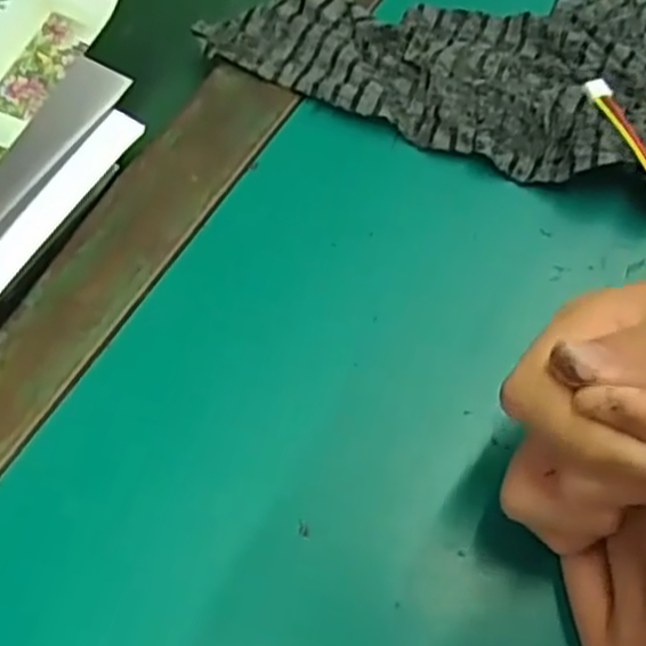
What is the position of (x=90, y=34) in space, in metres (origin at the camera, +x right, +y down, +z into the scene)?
(-0.095, -0.118, 0.336)

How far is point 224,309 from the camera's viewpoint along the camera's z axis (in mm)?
352

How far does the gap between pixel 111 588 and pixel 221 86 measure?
0.242 meters

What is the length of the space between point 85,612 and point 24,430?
77 millimetres

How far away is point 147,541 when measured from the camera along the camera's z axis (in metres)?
0.319

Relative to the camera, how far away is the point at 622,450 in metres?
0.228

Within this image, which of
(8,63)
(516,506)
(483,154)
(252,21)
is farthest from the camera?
(252,21)

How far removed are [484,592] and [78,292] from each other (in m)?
0.212

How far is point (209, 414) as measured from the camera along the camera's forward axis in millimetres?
333

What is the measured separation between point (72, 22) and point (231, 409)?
0.172 meters

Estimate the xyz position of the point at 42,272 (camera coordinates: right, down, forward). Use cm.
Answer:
(-12.6, -2.3, 37.2)

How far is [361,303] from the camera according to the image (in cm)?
35.6

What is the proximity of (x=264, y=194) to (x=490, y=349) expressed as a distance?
0.413ft

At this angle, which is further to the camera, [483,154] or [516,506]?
[483,154]

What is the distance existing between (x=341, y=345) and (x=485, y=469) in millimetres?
80

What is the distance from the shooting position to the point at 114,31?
0.453m

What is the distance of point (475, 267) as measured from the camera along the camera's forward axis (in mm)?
364

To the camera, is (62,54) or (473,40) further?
(473,40)

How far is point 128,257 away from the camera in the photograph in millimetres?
368

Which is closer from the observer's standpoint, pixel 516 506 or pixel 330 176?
pixel 516 506

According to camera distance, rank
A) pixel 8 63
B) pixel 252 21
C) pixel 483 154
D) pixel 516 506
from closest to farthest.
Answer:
pixel 516 506, pixel 8 63, pixel 483 154, pixel 252 21

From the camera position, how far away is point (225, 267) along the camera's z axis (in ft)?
1.177

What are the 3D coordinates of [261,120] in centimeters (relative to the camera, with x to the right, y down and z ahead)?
(-3.0, -9.9, 39.7)
